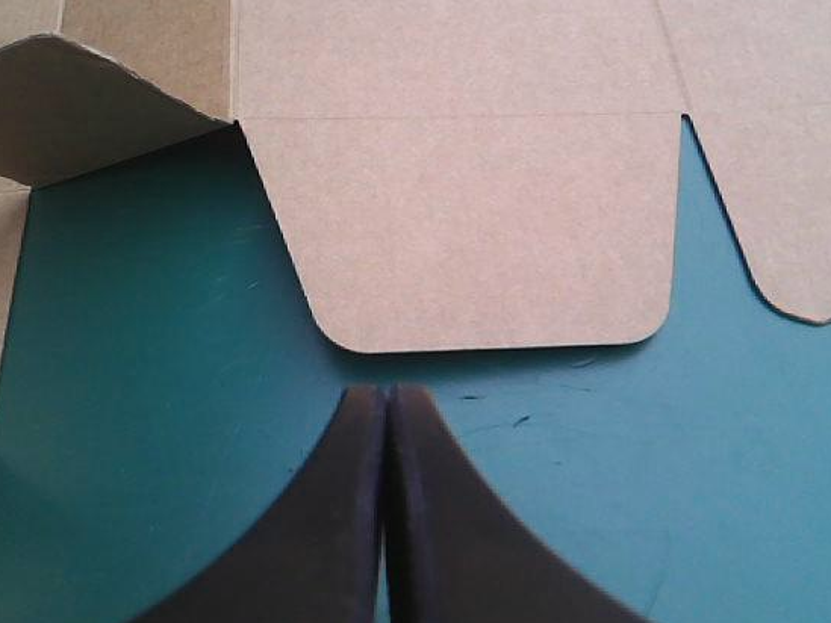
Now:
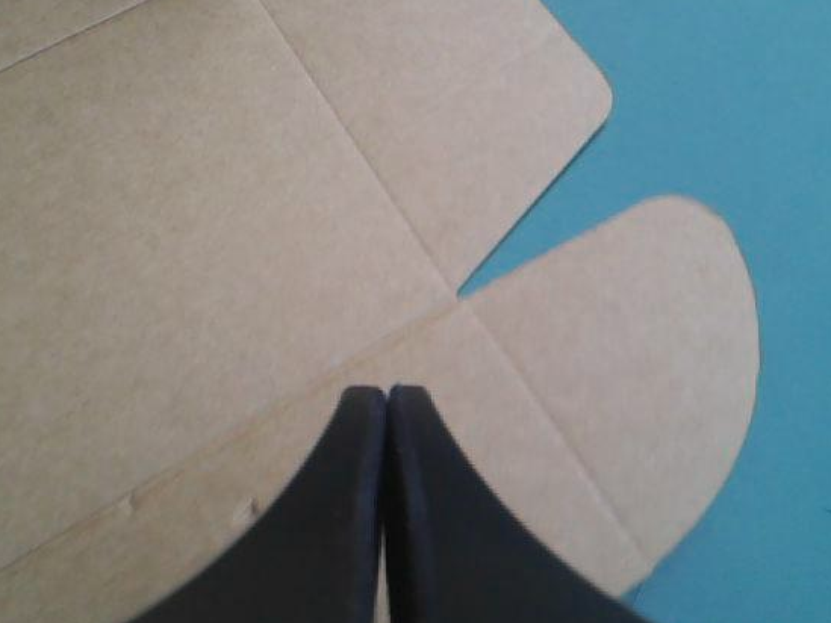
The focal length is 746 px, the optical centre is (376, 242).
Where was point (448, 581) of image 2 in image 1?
on the gripper
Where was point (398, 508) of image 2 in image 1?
on the gripper
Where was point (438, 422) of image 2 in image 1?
on the gripper
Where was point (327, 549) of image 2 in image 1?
on the gripper
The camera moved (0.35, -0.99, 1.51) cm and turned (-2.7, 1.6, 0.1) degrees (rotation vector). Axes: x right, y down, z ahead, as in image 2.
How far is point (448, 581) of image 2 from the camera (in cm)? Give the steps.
Match in image 1: it moves with the camera, so can't triangulate
Estimated depth ≈ 6.8 cm
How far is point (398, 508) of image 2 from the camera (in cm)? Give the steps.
Match in image 1: it moves with the camera, so can't triangulate
Estimated depth ≈ 9.2 cm
